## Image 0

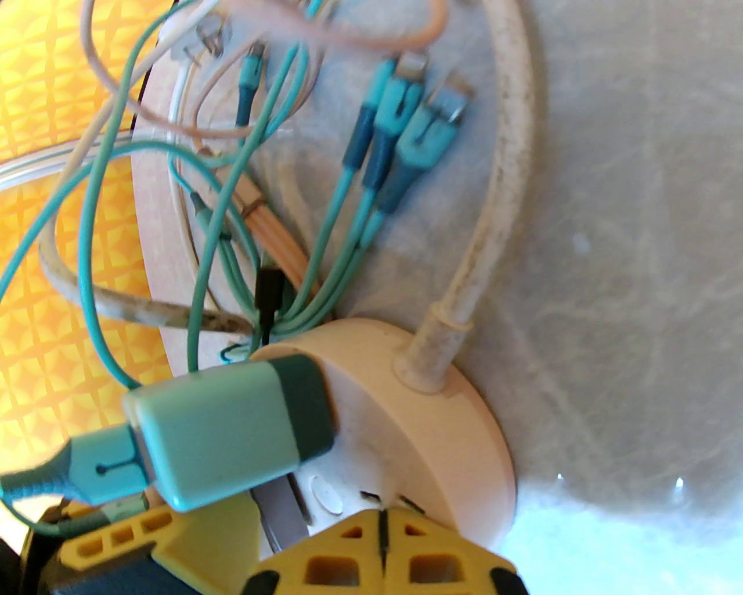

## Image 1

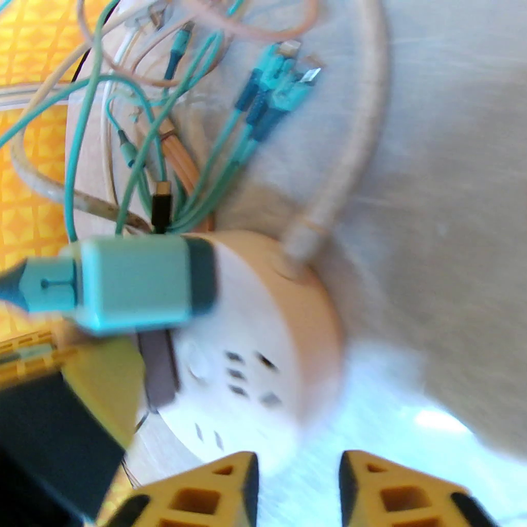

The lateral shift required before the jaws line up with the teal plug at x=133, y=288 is 45 millimeters to the left.
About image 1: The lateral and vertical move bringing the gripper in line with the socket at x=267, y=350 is 9 millimeters to the left and 20 millimeters up.
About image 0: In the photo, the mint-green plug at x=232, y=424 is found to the left of the gripper.
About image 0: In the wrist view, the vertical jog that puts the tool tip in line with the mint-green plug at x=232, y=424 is 31 millimeters up.
